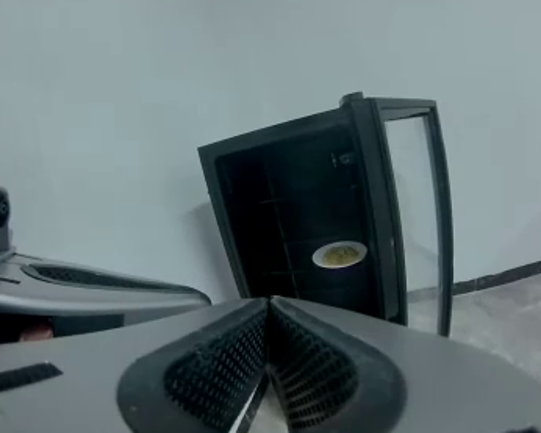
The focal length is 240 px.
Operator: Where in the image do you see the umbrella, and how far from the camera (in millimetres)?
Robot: I can't find the umbrella in this picture.
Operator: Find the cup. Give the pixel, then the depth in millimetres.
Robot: This photo doesn't show any cup.
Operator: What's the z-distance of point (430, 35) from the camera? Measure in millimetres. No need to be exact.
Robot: Along the camera's viewing axis, point (430, 35) is 788 mm out.
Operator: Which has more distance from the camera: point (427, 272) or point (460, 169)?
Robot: When point (460, 169) and point (427, 272) are compared by camera distance, the farther is point (460, 169).
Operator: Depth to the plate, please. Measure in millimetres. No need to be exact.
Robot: The distance from the camera to the plate is 671 mm.
